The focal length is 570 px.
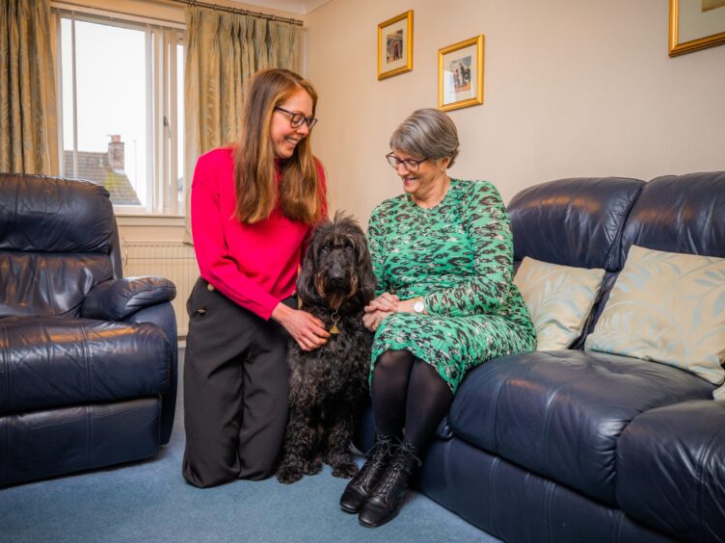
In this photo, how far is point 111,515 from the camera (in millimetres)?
1694

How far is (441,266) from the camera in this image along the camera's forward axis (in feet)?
6.42

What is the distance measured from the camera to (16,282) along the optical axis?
2.55 metres

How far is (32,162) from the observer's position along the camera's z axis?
3.75m

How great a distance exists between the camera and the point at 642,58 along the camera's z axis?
7.75 ft

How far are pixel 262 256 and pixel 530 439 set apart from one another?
1.04 m

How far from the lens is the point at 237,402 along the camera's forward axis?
6.47 feet

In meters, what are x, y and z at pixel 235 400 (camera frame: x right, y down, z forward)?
(-0.44, 0.45, 1.97)

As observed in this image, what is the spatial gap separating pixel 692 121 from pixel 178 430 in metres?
2.45

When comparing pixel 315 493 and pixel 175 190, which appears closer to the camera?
pixel 315 493

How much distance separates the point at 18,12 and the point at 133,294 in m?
2.68

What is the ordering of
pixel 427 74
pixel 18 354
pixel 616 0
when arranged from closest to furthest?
pixel 18 354 < pixel 616 0 < pixel 427 74

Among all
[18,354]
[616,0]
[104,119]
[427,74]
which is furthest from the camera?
[104,119]

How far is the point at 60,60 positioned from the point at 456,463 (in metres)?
3.97

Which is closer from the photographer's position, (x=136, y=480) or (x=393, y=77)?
(x=136, y=480)

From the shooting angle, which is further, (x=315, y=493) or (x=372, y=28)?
(x=372, y=28)

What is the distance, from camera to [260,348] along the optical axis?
1986 millimetres

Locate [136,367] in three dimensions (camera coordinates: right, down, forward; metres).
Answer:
(-0.80, 0.34, 2.00)

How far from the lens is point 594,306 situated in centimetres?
204

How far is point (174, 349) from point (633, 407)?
62.5 inches

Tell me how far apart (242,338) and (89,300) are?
0.98 metres

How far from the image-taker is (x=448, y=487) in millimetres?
1718

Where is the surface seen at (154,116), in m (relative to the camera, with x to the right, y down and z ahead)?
(-1.63, -1.22, 4.43)
